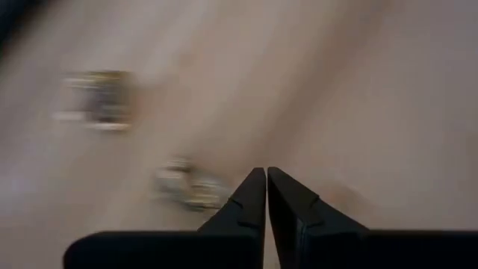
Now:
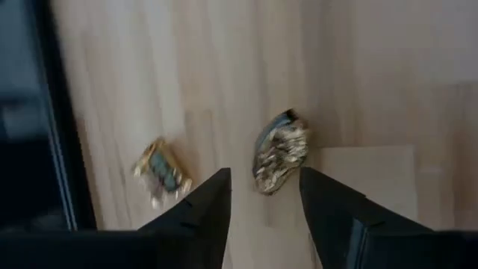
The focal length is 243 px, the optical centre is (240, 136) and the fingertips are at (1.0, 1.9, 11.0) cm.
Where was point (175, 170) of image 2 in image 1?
[117, 108]
